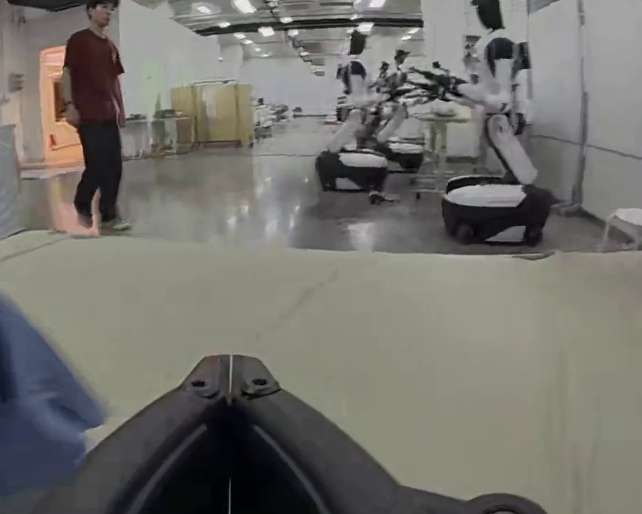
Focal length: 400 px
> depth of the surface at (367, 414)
47.3 centimetres
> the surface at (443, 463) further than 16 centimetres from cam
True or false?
true
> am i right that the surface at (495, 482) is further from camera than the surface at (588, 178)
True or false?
false
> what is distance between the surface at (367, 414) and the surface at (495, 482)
17.5 centimetres
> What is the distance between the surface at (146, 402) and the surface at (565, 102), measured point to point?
372.1 centimetres
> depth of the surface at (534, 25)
319.0 centimetres
